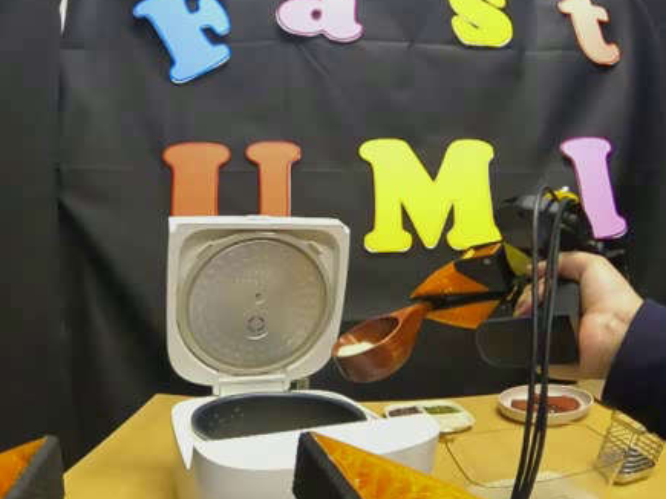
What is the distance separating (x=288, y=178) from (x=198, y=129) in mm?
240

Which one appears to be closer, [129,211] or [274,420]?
[274,420]

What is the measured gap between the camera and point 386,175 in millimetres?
1091

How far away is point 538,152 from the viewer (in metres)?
1.118

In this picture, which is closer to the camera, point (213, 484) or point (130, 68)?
point (213, 484)

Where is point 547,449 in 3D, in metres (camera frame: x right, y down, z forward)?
(0.356, 0.341, 0.650)

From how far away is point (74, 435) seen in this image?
0.950 m

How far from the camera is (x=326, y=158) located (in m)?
1.079

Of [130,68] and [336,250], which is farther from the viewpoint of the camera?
[130,68]

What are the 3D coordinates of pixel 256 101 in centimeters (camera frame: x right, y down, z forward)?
(-16.3, -38.3, 106.1)

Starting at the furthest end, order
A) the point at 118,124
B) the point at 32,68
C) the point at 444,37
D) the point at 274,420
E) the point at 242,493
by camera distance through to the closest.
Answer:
the point at 444,37, the point at 118,124, the point at 32,68, the point at 274,420, the point at 242,493

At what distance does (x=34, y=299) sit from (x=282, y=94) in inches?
29.82

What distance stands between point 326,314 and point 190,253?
20.4cm

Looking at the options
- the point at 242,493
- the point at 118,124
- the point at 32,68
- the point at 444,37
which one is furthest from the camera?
the point at 444,37

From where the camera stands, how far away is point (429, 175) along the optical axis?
3.614ft

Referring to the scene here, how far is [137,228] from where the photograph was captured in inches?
38.87

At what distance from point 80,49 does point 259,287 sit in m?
0.864

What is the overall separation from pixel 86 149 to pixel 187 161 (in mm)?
234

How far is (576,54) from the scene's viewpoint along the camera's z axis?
3.711 feet

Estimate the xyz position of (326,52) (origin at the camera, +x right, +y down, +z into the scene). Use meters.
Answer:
(0.009, -0.526, 1.084)

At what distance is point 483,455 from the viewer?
0.651 meters

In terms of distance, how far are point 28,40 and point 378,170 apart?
0.854 m

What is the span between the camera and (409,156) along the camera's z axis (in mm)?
1101
